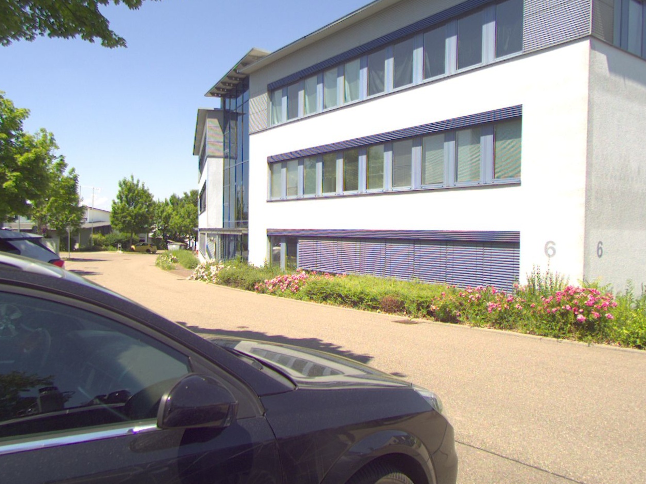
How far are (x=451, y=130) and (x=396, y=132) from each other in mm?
2034

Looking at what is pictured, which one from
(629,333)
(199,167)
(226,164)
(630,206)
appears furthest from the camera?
(199,167)

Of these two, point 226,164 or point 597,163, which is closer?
point 597,163

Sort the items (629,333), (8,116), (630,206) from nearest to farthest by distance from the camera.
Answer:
(629,333) < (630,206) < (8,116)

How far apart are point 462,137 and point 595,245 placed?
4.65 meters

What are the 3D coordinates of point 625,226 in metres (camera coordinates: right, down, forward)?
(7.62, -0.38, 14.03)

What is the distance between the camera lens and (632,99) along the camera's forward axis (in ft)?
46.2

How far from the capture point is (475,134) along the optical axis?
608 inches

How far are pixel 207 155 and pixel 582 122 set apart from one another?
76.8 ft

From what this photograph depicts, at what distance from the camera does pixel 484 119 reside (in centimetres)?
1493

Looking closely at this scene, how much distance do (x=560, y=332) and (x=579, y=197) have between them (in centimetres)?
474

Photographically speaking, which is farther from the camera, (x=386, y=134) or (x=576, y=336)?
(x=386, y=134)

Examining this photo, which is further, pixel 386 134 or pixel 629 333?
pixel 386 134

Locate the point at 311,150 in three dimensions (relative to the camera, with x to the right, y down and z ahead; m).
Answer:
(-0.51, -3.57, 20.96)

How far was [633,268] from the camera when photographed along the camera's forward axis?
1438cm

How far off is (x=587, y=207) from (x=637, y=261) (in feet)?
9.60

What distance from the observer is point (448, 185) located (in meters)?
15.8

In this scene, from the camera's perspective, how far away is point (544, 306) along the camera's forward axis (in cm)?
979

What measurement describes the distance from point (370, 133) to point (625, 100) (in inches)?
293

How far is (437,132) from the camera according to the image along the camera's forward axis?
54.9 feet

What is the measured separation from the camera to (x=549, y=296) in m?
10.7

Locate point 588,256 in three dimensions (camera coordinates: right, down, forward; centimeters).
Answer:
(619, 32, 1290)

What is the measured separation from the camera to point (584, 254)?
42.4 ft
